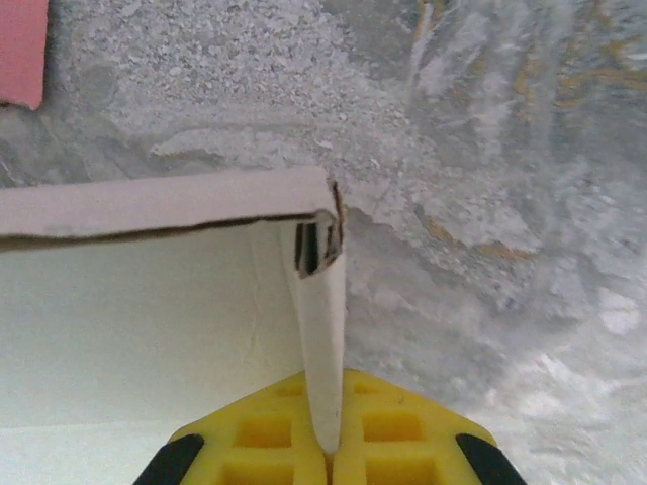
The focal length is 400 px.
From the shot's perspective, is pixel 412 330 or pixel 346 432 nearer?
pixel 346 432

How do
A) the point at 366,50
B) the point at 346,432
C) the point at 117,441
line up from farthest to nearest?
the point at 117,441 → the point at 366,50 → the point at 346,432

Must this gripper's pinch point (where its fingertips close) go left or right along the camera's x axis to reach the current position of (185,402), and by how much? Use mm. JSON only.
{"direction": "left", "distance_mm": 49}

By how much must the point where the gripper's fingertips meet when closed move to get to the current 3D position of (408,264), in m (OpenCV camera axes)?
(0.025, -0.029, 0.028)

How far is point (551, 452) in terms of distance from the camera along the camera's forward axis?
0.428 feet

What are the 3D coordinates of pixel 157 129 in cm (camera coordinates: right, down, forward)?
(-5.0, -3.4, 11.6)

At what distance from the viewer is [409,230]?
0.120 m

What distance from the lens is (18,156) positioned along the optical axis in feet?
0.387

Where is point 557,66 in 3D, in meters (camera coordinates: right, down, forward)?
(0.067, -0.051, 0.112)

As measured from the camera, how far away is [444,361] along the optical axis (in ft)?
0.414

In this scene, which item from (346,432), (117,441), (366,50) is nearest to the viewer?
(346,432)

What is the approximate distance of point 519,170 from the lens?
11.7 cm

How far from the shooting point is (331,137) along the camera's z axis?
116 millimetres

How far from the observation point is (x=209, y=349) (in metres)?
0.128

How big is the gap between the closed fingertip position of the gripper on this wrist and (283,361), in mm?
38

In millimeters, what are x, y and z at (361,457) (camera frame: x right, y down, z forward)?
(5, 32, 58)

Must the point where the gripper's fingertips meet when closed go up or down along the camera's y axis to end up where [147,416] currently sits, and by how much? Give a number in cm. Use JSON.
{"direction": "down", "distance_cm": 2.5}

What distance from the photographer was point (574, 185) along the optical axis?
0.385 feet

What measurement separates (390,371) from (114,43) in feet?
0.424

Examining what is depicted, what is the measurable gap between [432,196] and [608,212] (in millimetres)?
54

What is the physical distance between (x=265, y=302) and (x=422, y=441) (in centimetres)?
7.0

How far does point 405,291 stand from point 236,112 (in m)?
0.074

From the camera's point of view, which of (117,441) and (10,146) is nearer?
(10,146)

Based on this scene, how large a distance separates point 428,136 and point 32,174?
12.0 centimetres

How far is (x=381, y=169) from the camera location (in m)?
0.117
